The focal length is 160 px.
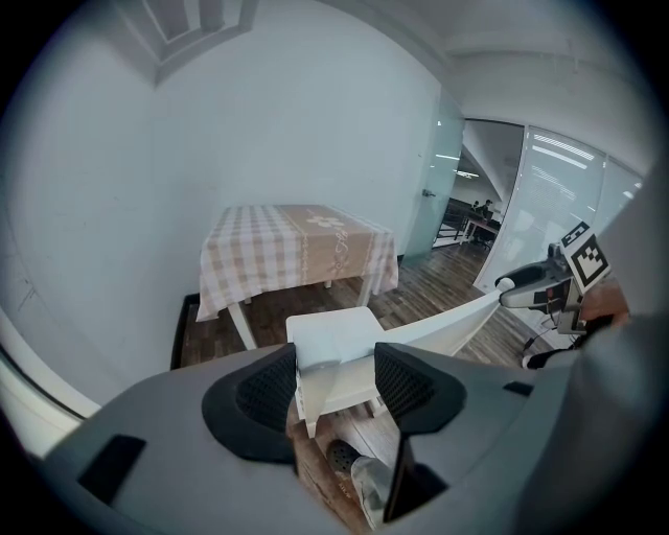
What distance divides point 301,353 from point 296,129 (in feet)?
4.03

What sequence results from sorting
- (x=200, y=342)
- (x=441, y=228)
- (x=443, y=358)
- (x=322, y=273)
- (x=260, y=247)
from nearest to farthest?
(x=443, y=358), (x=260, y=247), (x=322, y=273), (x=200, y=342), (x=441, y=228)

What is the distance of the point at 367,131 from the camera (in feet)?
3.39

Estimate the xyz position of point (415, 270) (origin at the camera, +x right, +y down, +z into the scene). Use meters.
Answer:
(1.080, 0.045, 1.956)

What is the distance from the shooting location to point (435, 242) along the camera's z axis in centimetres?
287.1

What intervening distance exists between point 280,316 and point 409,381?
3.850 feet

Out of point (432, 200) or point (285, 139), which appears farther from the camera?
point (432, 200)

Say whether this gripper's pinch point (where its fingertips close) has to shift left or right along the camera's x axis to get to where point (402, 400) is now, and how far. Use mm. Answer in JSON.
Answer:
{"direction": "right", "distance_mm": 27}

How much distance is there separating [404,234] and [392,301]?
0.94 meters

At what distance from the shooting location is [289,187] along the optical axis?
3.296ft

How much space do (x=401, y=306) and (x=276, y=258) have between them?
4.030ft

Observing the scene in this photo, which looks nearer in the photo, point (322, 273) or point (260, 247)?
point (260, 247)

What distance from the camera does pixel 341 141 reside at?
99.9 centimetres

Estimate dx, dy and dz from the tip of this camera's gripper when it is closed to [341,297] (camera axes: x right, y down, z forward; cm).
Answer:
(5.4, 21.8, 126.3)

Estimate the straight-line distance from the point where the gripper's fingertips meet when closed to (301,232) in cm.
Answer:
49.7

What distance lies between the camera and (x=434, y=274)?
1930mm

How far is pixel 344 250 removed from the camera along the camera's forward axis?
2.138ft

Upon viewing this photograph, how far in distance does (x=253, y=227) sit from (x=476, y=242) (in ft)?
18.58

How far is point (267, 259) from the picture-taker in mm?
514

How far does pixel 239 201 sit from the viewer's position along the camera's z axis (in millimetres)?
893

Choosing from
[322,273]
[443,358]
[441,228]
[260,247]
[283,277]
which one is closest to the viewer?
[443,358]

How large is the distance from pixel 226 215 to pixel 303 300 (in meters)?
0.86

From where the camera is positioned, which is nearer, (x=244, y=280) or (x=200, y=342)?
(x=244, y=280)

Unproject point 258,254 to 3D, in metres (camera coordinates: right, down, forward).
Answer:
(-0.250, -0.041, 0.491)

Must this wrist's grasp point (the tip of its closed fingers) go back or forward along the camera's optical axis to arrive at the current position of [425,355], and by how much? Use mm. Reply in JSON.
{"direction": "back", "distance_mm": 42}

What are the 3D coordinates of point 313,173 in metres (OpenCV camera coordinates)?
(-0.153, -0.673, 1.037)

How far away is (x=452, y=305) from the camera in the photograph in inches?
55.77
